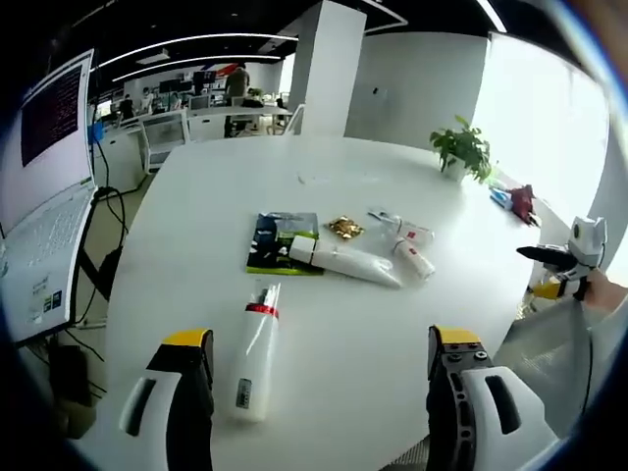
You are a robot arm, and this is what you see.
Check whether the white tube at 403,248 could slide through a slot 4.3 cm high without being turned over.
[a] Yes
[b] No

a

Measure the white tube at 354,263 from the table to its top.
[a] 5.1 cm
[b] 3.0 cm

b

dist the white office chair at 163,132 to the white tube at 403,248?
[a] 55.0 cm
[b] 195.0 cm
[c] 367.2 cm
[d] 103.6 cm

b

